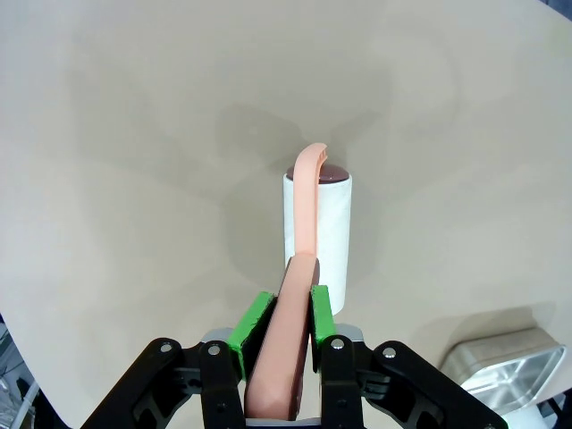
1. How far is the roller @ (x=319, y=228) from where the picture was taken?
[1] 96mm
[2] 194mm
2
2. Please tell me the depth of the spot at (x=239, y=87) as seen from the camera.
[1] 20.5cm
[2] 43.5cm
1
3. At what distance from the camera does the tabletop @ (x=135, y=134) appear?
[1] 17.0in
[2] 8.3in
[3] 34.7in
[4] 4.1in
2
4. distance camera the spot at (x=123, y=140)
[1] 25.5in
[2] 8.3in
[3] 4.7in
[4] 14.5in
2
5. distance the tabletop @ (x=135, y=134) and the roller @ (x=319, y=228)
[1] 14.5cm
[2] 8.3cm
1
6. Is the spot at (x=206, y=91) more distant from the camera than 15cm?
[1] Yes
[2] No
1
